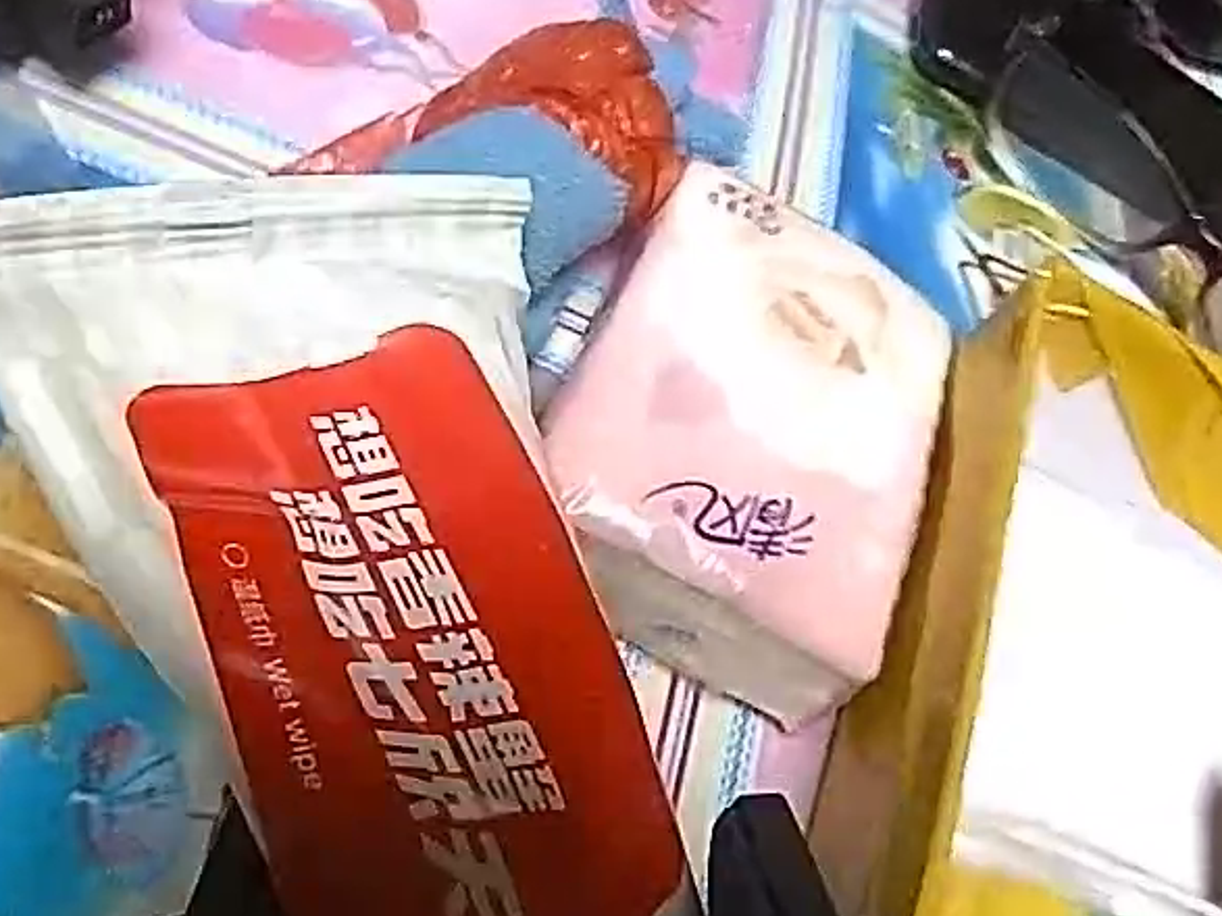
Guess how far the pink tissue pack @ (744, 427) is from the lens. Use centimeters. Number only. 17.8
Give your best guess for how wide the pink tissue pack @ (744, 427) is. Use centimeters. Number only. 5.5
